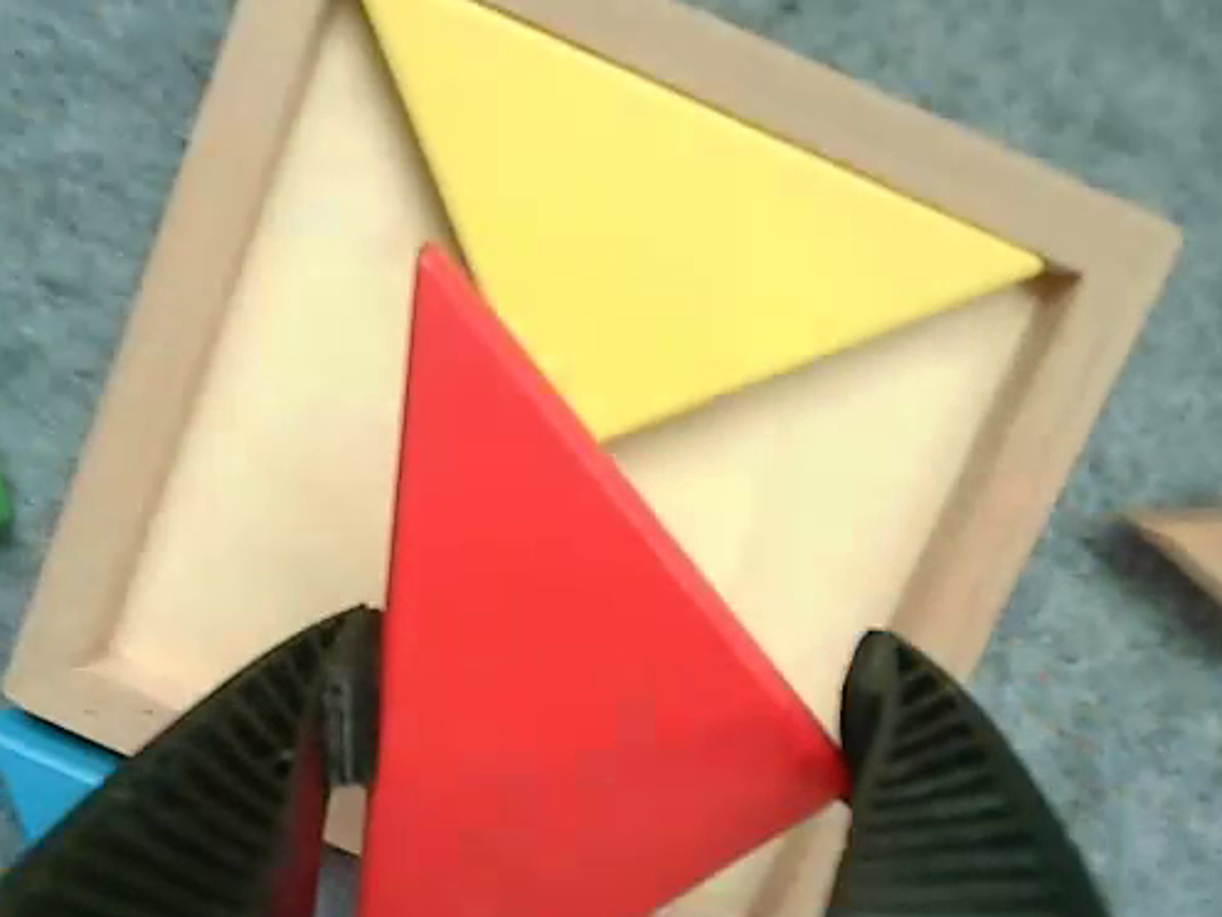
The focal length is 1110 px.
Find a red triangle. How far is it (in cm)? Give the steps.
Position in the image: (592, 740)
Endpoints: (386, 636), (773, 672)
Apparent size = √((773 - 386)² + (672 - 636)²) = 389 px
Actual size ≈ 3.8 cm
Depth = focal length × actual size / apparent size = 1110 × 3.8 / 389 = 10.8 cm
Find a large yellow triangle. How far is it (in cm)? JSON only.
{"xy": [668, 255], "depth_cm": 14.2}
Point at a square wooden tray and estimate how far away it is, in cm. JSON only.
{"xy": [870, 489], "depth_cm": 15.3}
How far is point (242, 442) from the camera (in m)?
0.16
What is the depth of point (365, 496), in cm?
15.6
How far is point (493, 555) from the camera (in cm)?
10.7
